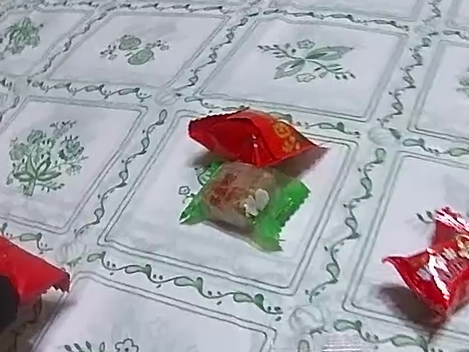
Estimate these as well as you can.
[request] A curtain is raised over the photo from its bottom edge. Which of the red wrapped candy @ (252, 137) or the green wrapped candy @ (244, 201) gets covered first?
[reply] The green wrapped candy.
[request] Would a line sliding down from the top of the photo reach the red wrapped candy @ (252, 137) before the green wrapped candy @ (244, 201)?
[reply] Yes.
